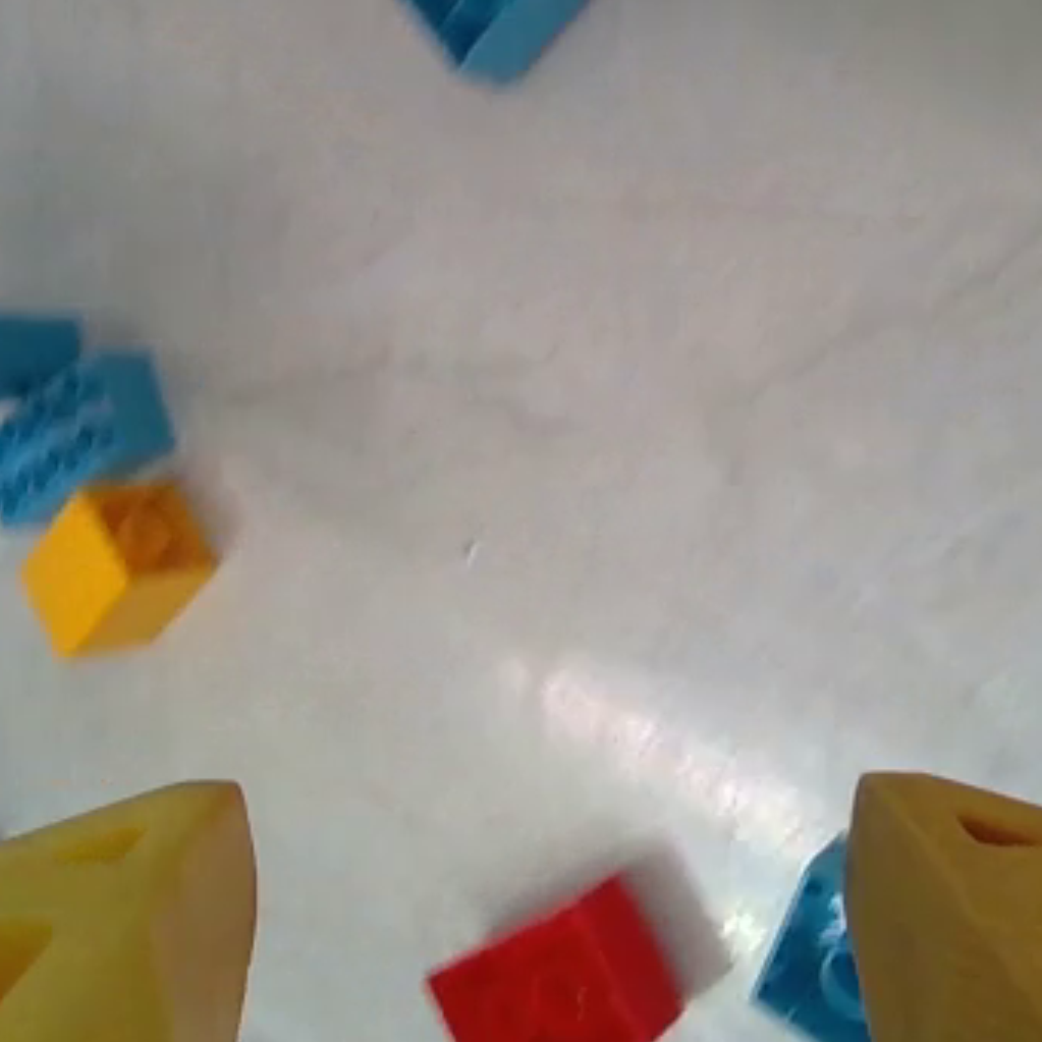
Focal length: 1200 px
Tallying items from right to left across the image, does the red lego at (572, 991) get tallied before the yellow brick at (123, 557)?
yes
When shrinking the frame from the right edge only, which survives the crop longest, the yellow brick at (123, 557) or the red lego at (572, 991)?
the yellow brick
